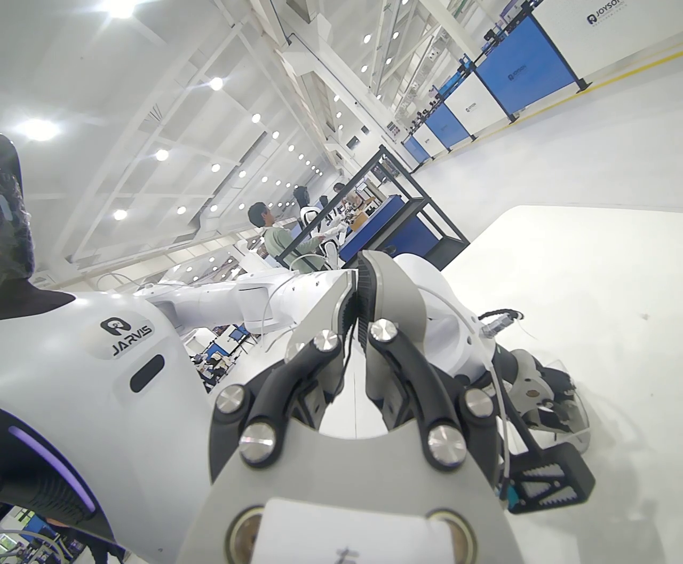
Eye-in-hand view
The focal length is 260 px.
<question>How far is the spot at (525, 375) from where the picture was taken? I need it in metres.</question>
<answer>0.238 metres.</answer>
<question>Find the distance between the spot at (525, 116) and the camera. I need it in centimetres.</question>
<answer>354.0 centimetres.</answer>
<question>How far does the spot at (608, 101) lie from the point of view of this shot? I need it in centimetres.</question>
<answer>210.9 centimetres.</answer>
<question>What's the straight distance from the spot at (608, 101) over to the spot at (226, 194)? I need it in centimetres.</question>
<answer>646.9 centimetres.</answer>
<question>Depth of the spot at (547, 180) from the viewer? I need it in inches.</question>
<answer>80.6 inches.</answer>
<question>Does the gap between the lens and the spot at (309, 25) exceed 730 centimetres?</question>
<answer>No.</answer>
